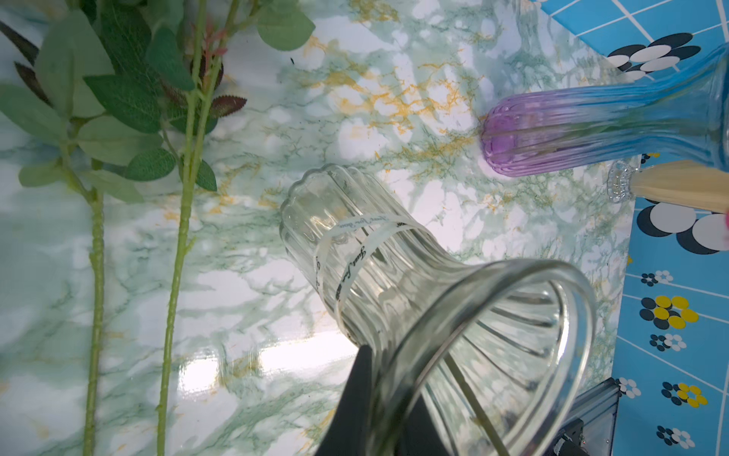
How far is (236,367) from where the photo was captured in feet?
0.801

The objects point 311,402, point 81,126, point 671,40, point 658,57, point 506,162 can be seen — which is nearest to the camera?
point 81,126

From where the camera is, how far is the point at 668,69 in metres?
0.548

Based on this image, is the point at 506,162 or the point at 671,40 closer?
the point at 506,162

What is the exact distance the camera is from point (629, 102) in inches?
9.77

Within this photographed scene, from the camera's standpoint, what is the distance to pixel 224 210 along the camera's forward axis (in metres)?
0.228

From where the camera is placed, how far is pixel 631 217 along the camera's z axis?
2.233 feet

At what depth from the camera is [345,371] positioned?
302mm

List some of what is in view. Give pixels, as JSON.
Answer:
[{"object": "tilted clear vase", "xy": [355, 253]}]

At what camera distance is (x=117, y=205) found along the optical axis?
194 millimetres

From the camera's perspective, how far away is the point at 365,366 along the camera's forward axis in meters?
0.080

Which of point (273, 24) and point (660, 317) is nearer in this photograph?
point (273, 24)

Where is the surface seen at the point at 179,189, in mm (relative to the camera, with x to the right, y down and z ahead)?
(-164, -20, 211)

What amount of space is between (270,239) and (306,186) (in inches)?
2.36

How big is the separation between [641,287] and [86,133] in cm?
109.0

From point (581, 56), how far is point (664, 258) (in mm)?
566

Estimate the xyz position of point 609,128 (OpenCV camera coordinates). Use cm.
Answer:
(23.7, -8.2, 26.0)

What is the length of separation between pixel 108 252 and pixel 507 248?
0.490 m
